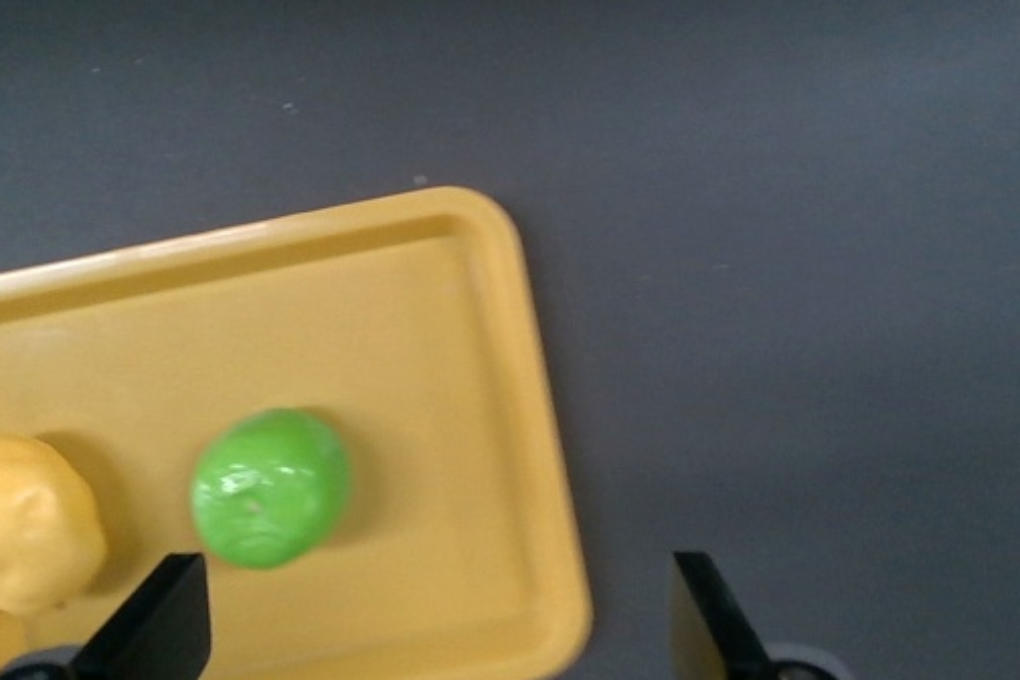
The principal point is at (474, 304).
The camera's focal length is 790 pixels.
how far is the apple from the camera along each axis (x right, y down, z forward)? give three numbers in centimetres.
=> (-9.6, 8.6, 36.9)
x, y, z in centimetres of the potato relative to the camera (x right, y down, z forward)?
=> (-22.0, 10.6, 37.7)
